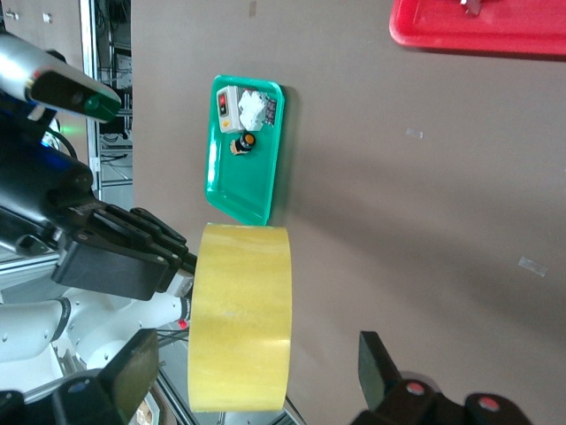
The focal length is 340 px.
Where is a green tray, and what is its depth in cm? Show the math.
Position in the image: (239, 181)
Opposite edges: (233, 217), (250, 78)
Span in the image = sqrt((250 - 233)**2 + (217 - 78)**2) = 140 px
Real span ~ 33.4 cm
Depth = focal length * real span / span in the image = 340 * 33.4 / 140 = 81.1 cm
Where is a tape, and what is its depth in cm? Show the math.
Position in the image: (240, 314)
Opposite edges: (191, 317), (290, 321)
Span in the image = sqrt((290 - 191)**2 + (321 - 317)**2) = 99 px
Real span ~ 5.0 cm
Depth = focal length * real span / span in the image = 340 * 5.0 / 99 = 17.2 cm
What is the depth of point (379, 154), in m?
0.583
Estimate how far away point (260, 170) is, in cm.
81.1
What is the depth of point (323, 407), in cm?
78.1
